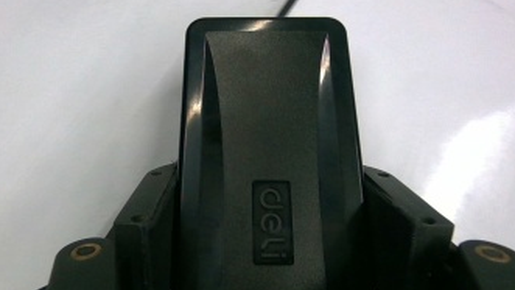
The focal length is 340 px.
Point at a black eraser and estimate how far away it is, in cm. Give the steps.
Location: (268, 184)
Opposite edges: (181, 186), (361, 186)
Span in pixels = 361 − 181 = 180 px
Physical span ≈ 4.3 cm
Distance from the camera = focal length × physical span / span in pixels = 340 × 4.3 / 180 = 8.1 cm
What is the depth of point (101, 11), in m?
0.148
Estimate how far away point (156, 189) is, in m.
0.080
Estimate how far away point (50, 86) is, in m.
0.138
